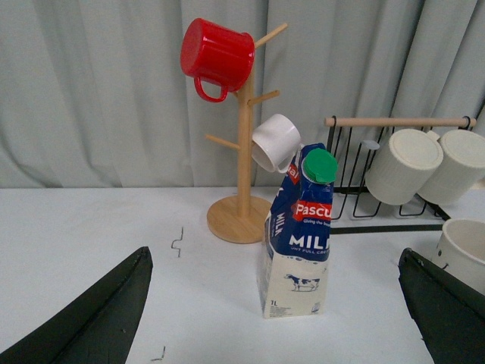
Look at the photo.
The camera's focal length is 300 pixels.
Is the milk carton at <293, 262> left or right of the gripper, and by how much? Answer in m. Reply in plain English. The arm's lateral step to align the jaws with the milk carton at <293, 262> is 0.043 meters to the right.
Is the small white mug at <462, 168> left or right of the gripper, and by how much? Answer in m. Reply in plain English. The arm's lateral step to align the jaws with the small white mug at <462, 168> is 0.302 meters to the right.
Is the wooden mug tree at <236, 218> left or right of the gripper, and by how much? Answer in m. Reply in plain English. The arm's lateral step to align the jaws with the wooden mug tree at <236, 218> is 0.018 meters to the left.
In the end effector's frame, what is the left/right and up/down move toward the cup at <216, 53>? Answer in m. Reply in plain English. Aligning the claw with the cup at <216, 53> in the gripper's own frame takes 0.038 meters to the left and 0.029 meters up.
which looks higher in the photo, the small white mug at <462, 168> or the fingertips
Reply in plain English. The small white mug at <462, 168> is higher in the photo.
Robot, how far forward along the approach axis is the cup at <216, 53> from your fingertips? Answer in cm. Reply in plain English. The remaining forward travel before the fingers are even with the cup at <216, 53> is 29.3 centimeters.
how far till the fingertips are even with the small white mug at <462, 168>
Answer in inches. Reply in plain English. The forward distance from the fingertips along the approach axis to the small white mug at <462, 168> is 11.8 inches.
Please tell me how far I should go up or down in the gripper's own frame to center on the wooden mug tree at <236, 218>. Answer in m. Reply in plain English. The up/down offset of the wooden mug tree at <236, 218> from the tool axis, in the end effector's frame, is 0.237 meters down.
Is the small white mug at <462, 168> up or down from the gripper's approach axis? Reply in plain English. To aim directly at the small white mug at <462, 168>, the end effector must shift, in its own frame, down.
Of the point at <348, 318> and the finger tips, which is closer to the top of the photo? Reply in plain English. The finger tips are closer to the top edge than the point at <348, 318>.
